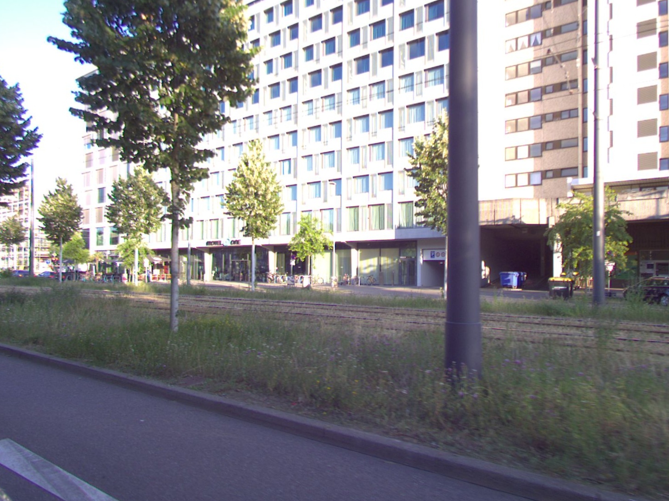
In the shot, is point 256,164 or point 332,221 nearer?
point 256,164

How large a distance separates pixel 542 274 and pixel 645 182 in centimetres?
1208

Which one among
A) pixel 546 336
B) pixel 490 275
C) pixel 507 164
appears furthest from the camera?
pixel 507 164

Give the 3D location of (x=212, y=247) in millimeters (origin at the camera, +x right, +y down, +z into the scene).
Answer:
(-14736, -337, 55951)

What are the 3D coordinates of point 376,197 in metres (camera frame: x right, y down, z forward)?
(3.93, -4.77, 42.43)

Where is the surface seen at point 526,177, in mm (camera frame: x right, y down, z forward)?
(19480, -7207, 46013)

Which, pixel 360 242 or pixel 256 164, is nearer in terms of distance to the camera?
pixel 256 164

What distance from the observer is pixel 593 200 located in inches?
538

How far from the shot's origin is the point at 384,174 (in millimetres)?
42385

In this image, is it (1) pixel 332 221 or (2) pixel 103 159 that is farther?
(2) pixel 103 159

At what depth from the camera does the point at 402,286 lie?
42804mm

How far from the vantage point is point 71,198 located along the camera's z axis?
3473 centimetres

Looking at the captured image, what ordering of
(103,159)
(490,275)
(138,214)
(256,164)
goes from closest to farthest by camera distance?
(256,164)
(138,214)
(490,275)
(103,159)

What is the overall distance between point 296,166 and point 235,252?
14594mm

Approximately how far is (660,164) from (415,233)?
23.5m

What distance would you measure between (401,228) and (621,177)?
17.8 metres

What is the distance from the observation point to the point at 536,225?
38041mm

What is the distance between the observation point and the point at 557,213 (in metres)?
32.0

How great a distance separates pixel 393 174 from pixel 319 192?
8487mm

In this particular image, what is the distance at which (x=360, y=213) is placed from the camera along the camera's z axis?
4351 centimetres

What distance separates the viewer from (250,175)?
2148 cm

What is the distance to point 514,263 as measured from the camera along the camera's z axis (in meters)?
50.2

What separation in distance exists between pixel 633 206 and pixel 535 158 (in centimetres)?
1723
